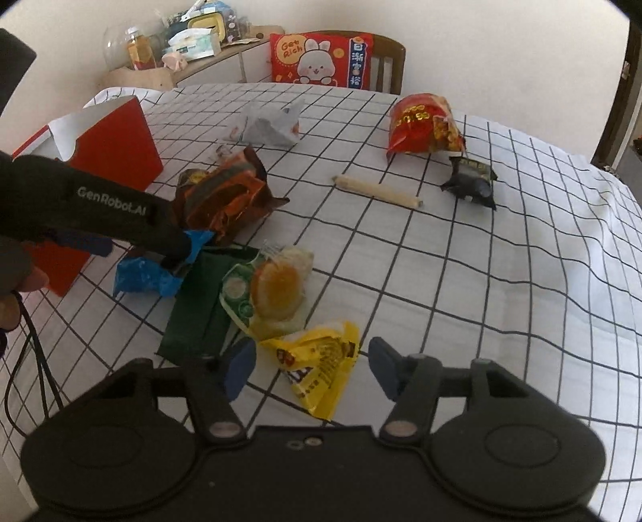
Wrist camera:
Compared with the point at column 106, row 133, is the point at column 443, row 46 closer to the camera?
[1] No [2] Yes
1
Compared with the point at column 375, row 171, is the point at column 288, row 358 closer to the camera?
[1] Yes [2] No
1
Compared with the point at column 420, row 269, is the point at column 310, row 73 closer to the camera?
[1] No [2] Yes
1
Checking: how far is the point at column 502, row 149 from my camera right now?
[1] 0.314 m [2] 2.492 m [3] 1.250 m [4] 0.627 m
1
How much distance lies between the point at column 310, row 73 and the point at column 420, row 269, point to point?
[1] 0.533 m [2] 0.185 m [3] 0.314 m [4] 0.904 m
4
